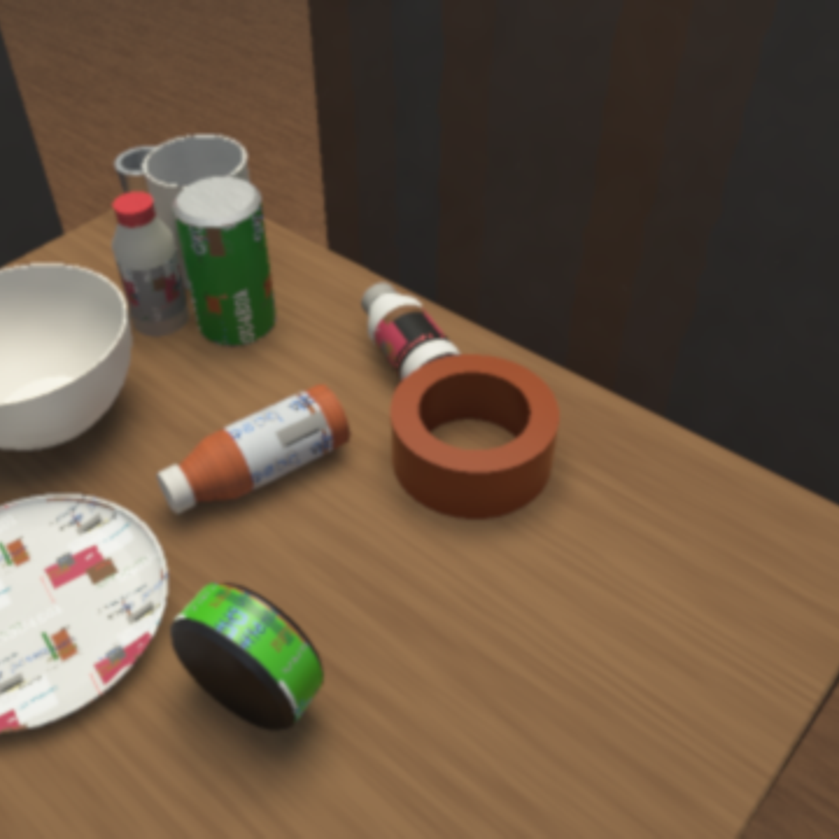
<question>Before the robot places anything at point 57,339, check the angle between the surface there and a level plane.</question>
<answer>53 deg</answer>
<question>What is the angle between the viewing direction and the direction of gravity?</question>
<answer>45 deg</answer>
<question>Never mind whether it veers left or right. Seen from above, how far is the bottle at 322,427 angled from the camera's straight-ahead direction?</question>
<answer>54 deg</answer>
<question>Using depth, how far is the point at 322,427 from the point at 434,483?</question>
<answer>0.088 metres</answer>
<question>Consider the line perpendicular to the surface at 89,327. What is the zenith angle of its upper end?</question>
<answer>62 deg</answer>
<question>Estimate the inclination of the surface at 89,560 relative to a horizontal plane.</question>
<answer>0 deg</answer>
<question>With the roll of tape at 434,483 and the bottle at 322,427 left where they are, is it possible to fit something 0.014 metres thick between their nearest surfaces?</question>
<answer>yep</answer>
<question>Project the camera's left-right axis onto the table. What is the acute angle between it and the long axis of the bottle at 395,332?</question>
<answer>63 deg</answer>
